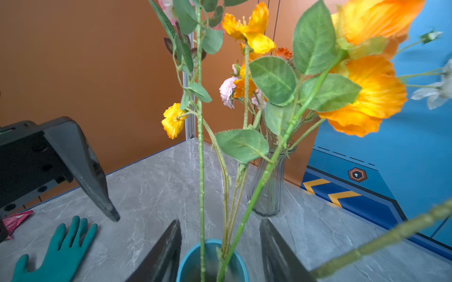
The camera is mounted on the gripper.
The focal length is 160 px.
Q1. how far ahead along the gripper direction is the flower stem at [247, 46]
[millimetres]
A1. around 113 mm

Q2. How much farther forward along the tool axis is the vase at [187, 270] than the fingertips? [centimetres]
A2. around 2.8 cm

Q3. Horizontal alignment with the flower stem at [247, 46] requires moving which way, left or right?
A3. right

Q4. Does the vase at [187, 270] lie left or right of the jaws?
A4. left

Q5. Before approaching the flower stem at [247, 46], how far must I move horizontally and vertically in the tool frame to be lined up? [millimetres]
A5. right by 28 mm, up by 91 mm

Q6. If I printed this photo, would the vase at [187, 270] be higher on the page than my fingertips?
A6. no

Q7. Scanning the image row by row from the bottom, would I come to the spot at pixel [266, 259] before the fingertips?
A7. yes

